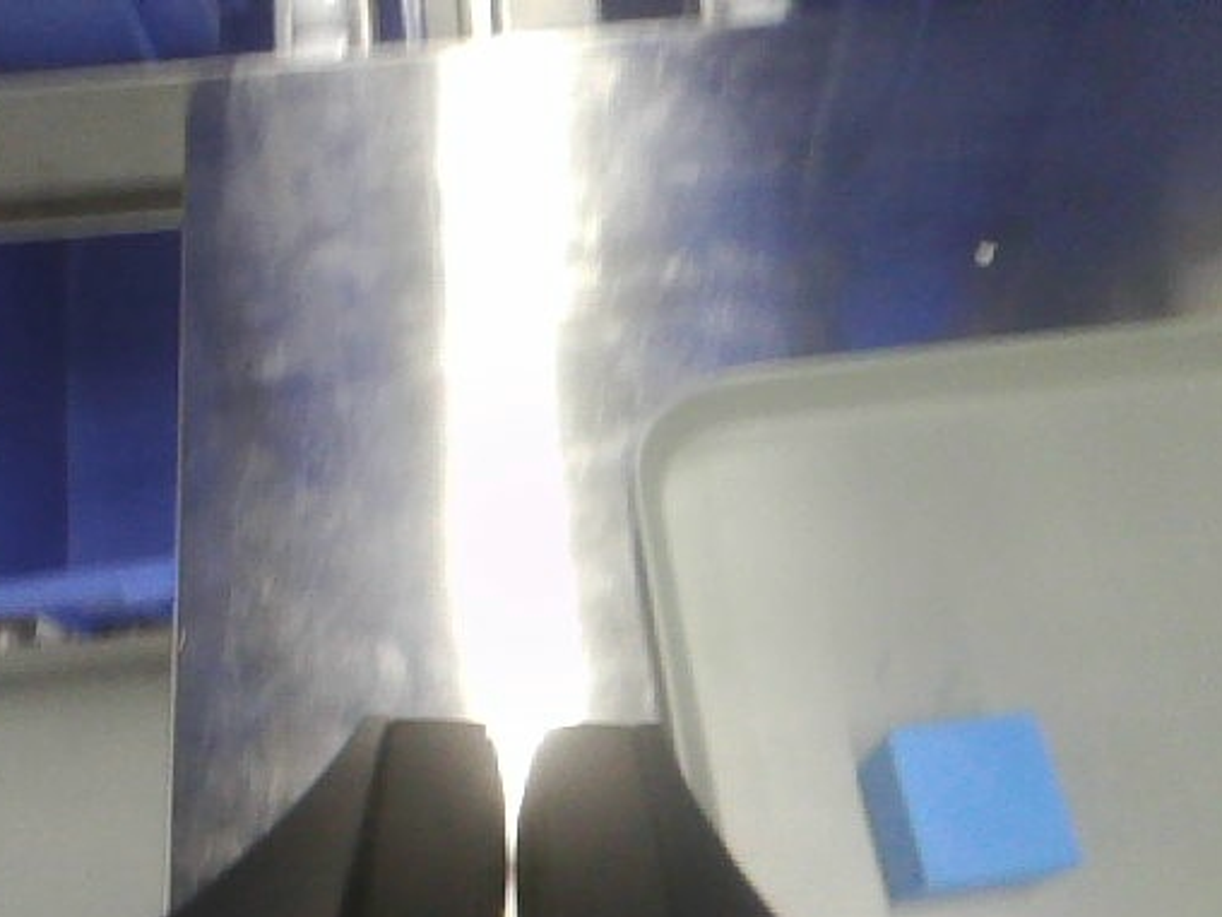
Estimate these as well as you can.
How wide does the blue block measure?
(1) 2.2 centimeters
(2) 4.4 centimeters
2
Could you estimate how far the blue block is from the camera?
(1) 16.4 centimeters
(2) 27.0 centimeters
2
